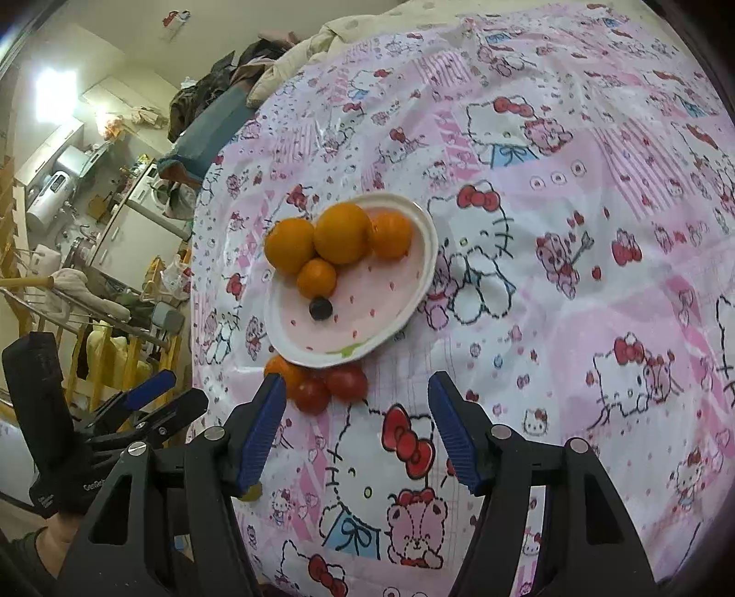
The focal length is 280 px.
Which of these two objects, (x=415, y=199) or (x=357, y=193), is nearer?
(x=415, y=199)

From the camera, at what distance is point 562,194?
0.176 metres

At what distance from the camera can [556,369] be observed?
145 millimetres

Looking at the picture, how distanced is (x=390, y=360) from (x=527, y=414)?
0.115 m

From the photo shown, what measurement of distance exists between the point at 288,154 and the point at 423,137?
27.4 cm

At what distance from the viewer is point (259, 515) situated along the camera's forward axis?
214 millimetres

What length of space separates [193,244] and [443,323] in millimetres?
491

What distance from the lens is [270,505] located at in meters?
0.215

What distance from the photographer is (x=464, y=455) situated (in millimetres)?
73

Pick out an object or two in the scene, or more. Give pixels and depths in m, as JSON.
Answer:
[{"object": "white plate", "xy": [414, 303], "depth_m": 0.210}, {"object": "pink cartoon-print cloth", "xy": [574, 230], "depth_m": 0.166}]

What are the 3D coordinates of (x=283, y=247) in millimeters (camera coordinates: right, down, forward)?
(-74, -60, 279)

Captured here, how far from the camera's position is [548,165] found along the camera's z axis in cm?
19.1

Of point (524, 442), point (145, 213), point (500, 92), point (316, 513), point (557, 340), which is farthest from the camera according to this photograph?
point (145, 213)

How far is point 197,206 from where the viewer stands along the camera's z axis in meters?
0.482

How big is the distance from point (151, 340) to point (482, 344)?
1.577 meters

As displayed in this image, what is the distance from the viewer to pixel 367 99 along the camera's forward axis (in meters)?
0.391

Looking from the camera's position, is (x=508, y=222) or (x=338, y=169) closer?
(x=508, y=222)

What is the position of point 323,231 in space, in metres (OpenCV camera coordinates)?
(-0.032, -0.073, 0.269)
